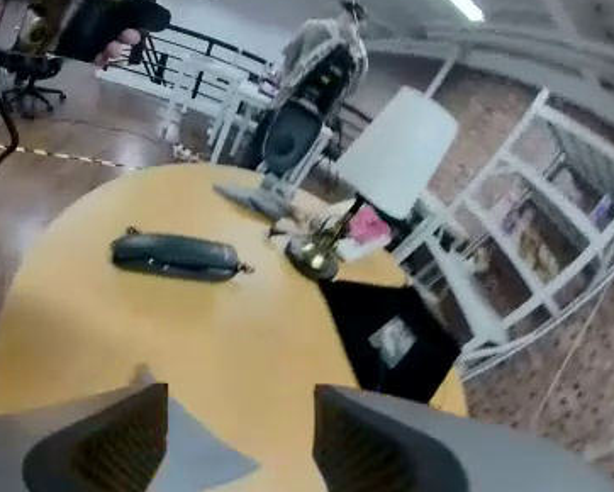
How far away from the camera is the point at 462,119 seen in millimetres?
2860

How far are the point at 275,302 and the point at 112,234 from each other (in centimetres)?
30.8

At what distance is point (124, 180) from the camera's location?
17.85 inches

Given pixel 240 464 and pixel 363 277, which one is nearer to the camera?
pixel 240 464

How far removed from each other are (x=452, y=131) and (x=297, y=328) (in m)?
0.412

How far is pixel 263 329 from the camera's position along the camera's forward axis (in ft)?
1.275

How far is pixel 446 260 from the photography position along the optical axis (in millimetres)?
1916

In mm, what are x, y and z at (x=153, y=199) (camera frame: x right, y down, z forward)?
(-313, -102, 462)

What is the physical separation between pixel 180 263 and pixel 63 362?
0.207 m

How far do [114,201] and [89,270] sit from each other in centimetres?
18.4

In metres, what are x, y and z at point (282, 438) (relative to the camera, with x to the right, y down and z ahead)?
(-0.020, 0.245, 0.278)

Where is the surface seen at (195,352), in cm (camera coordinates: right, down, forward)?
(-14.1, 14.1, 29.7)

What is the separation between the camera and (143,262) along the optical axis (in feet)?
1.039

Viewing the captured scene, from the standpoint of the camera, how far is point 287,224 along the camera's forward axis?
666 millimetres

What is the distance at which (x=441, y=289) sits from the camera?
2.425 metres

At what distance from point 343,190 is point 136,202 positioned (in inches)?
135.21

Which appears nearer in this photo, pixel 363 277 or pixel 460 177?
pixel 363 277

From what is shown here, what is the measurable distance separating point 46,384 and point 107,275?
0.172m

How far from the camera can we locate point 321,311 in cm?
49.8

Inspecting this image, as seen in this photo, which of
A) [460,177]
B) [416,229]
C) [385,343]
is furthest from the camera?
[460,177]

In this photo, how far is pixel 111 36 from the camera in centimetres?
15.3

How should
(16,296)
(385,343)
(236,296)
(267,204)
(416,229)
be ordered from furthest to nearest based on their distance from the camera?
1. (416,229)
2. (267,204)
3. (385,343)
4. (236,296)
5. (16,296)

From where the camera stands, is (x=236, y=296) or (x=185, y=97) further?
(x=185, y=97)
